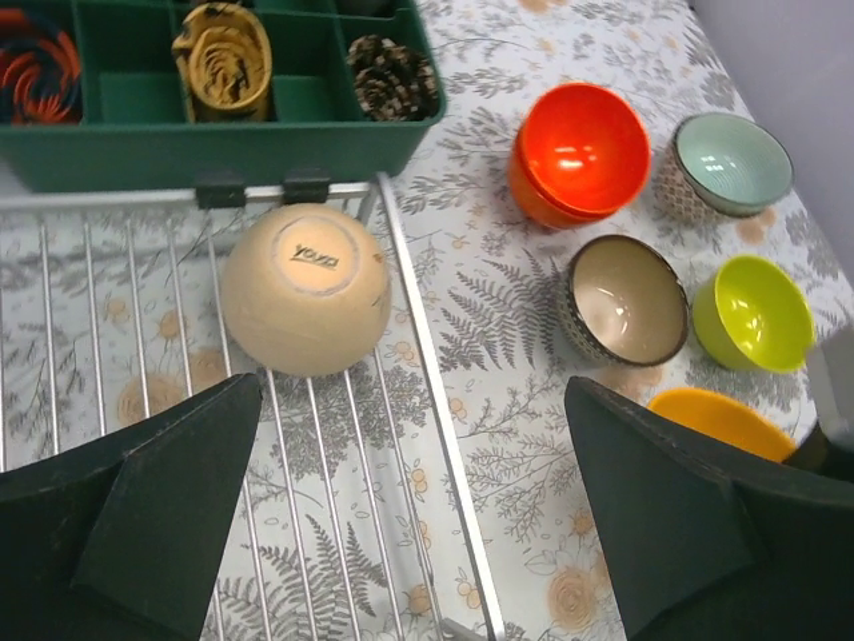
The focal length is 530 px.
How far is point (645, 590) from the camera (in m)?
0.099
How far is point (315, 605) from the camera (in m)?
0.329
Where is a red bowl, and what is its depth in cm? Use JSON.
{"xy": [585, 152], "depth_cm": 45.4}
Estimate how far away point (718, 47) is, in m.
0.705
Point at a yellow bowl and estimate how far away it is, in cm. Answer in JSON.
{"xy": [751, 317], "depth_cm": 50.6}
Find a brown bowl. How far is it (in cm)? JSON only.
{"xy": [621, 297], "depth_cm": 46.1}
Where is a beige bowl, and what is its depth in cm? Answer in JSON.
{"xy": [307, 283], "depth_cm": 28.2}
